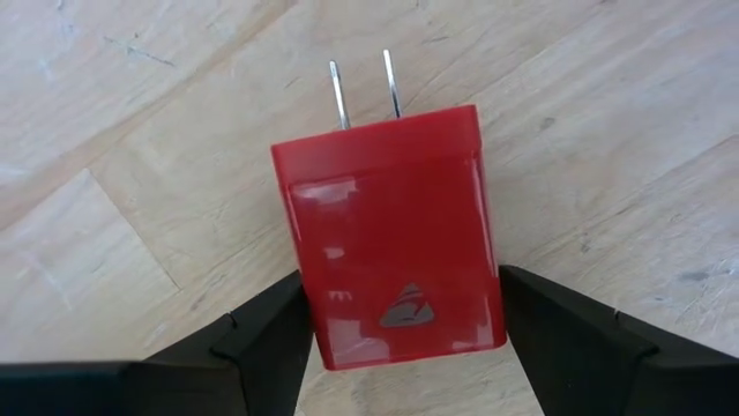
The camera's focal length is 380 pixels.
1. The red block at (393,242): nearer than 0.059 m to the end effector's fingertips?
yes
